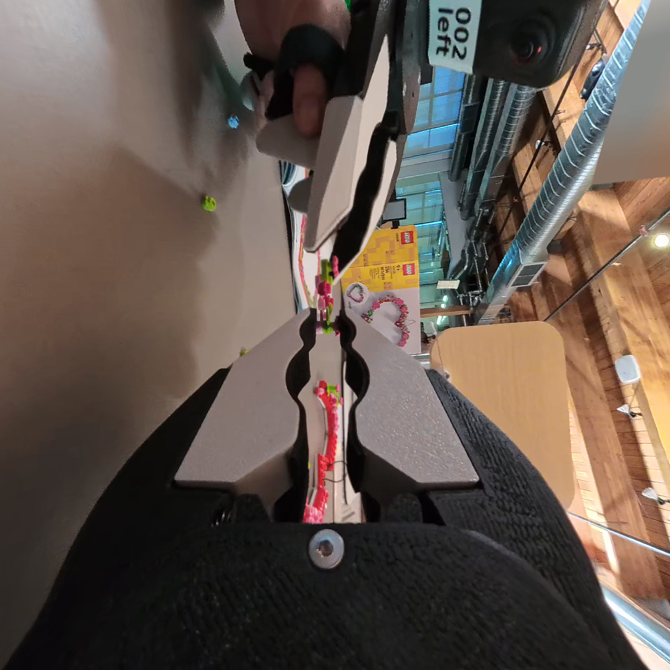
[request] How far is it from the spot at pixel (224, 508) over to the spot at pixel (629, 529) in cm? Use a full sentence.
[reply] The vector from the spot at pixel (224, 508) to the spot at pixel (629, 529) has a length of 523.5 centimeters.
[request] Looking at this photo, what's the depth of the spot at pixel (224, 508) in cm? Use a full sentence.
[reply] In camera coordinates, the spot at pixel (224, 508) has a depth of 6.0 centimeters.
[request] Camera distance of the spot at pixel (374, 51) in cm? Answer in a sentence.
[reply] The camera's distance to the spot at pixel (374, 51) comes out to 13.0 centimeters.
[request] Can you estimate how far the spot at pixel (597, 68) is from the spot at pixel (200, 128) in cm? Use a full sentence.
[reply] The vector from the spot at pixel (200, 128) to the spot at pixel (597, 68) has a length of 410.7 centimeters.
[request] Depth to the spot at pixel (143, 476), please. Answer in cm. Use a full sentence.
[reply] From the lens, the spot at pixel (143, 476) is about 6.4 centimeters away.
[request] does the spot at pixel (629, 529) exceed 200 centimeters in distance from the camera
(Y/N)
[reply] Y
